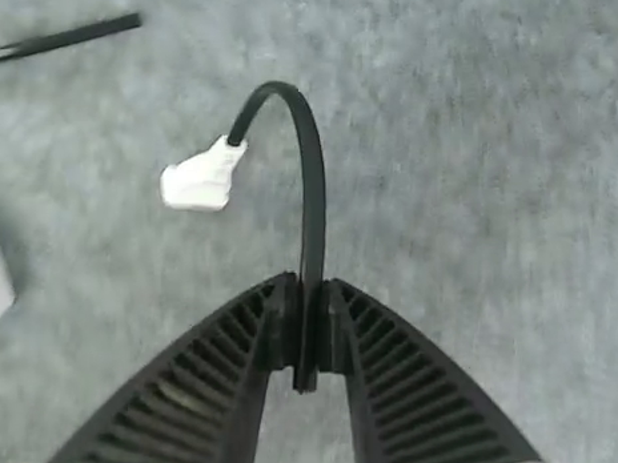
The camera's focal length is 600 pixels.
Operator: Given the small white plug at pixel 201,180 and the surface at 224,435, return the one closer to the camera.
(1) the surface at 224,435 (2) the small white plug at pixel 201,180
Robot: 1
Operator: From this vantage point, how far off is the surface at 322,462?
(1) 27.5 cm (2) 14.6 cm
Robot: 1
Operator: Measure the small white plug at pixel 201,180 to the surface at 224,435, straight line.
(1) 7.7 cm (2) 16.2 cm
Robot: 2
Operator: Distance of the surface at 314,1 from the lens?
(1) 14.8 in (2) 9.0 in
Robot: 2
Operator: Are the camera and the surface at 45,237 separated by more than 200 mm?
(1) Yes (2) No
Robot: 1
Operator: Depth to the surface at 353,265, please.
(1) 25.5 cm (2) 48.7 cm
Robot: 1
